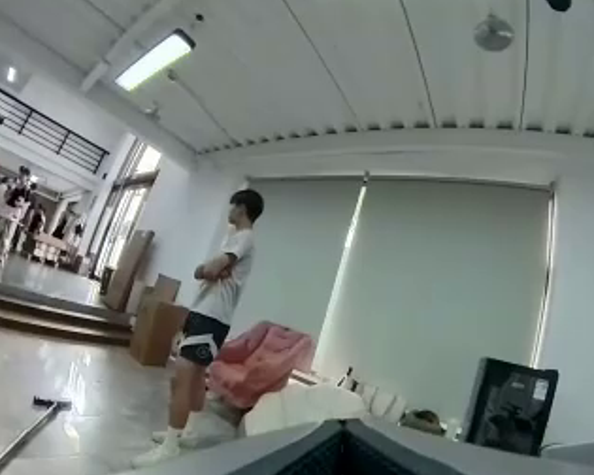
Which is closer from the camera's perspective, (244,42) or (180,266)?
(244,42)

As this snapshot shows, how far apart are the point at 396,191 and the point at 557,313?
5.815 feet

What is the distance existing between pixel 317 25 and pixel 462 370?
107.67 inches

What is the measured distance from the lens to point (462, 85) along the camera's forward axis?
6.017ft

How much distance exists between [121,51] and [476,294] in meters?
3.74

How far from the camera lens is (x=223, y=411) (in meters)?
2.19

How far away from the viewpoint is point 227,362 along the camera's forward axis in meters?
2.27

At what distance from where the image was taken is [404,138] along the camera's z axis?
8.262 ft

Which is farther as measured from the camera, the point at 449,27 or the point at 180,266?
the point at 180,266

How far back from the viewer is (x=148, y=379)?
7.810 ft

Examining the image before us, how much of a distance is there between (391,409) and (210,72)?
132.02 inches

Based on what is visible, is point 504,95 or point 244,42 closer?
point 504,95

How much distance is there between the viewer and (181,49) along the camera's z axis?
1959 millimetres

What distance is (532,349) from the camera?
1539 mm

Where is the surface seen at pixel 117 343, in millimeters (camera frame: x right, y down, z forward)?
(-2228, 1221, 3102)

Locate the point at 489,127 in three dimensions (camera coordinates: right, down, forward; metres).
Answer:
(1.597, -1.005, 2.076)

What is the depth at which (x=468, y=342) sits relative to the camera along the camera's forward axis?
71.65 inches

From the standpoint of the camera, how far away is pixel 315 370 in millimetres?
2411

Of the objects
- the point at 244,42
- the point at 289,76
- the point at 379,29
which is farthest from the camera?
the point at 289,76

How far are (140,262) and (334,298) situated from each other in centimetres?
309.8

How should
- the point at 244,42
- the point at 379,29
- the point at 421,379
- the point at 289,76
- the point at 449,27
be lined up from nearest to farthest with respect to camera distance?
the point at 449,27 < the point at 379,29 < the point at 421,379 < the point at 244,42 < the point at 289,76

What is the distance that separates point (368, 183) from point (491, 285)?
1567 millimetres

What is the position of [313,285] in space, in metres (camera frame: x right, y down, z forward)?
(0.162, 0.473, 2.778)
